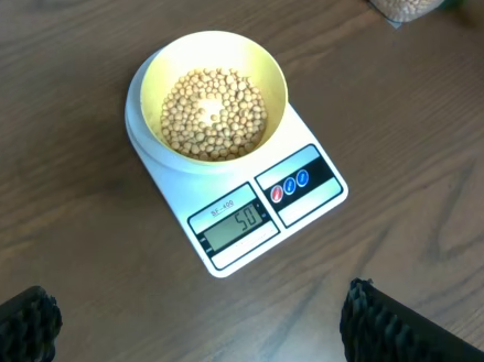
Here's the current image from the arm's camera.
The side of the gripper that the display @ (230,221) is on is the right.
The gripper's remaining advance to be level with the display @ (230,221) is 204 millimeters.
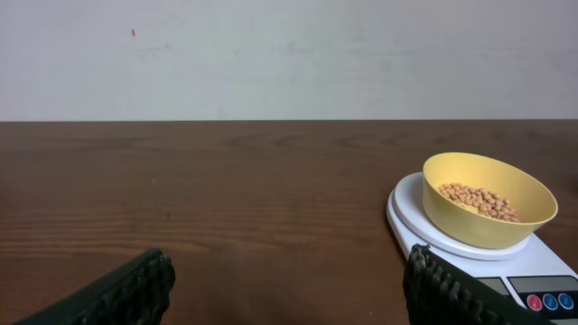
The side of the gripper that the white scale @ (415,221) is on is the right.
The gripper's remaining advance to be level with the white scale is 180 millimeters.
